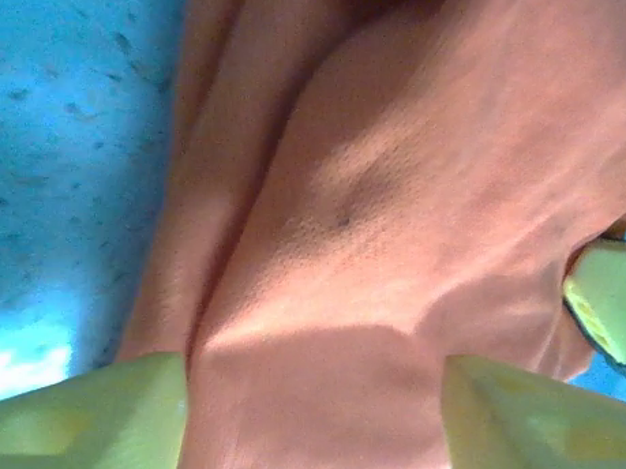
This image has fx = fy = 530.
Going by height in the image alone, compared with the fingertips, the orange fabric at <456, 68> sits higher.
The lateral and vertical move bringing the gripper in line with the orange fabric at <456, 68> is 0.02 m right and 0.05 m up.
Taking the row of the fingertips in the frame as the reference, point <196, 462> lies below it.
